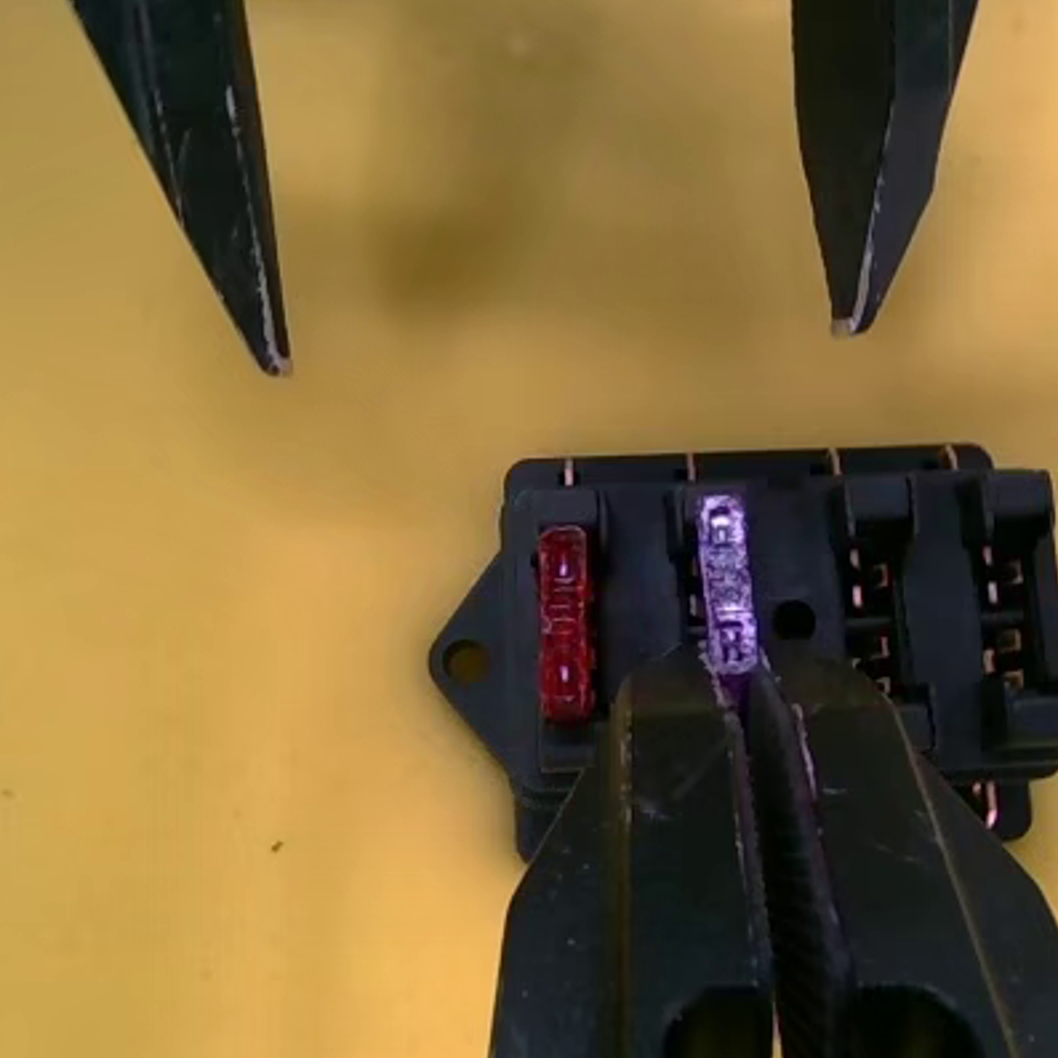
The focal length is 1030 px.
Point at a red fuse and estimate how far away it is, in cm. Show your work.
Location: (566, 571)
Opposite edges: (567, 529), (567, 723)
Size in the image = 723 − 529 = 194 px
Real size ≈ 2.2 cm
Depth = focal length × real size ÷ size in the image = 1030 × 2.2 ÷ 194 = 11.7 cm
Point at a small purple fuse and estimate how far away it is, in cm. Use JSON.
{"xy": [726, 571], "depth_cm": 11.4}
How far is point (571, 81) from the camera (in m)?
0.16
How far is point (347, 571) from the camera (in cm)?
13.8
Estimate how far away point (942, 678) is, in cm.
11.5
